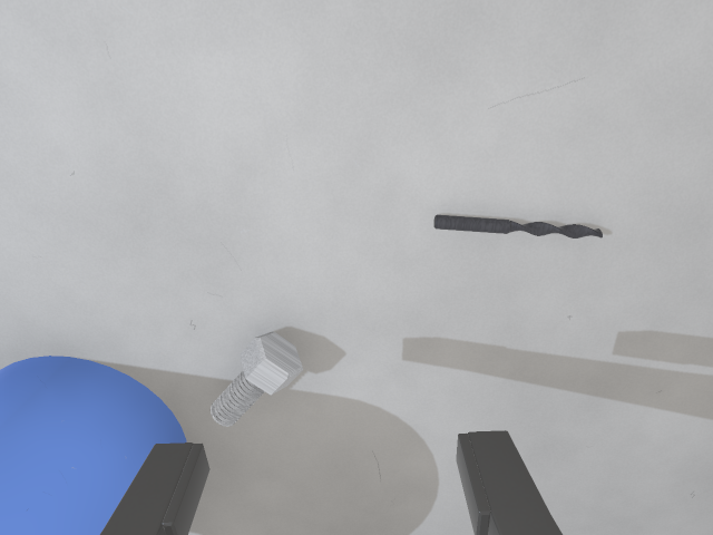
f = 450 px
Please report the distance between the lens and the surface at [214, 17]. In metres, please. ~0.127 metres
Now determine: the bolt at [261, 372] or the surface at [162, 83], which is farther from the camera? The bolt at [261, 372]
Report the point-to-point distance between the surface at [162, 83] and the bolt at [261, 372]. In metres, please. ~0.097 metres
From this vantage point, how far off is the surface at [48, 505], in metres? ~0.131 metres
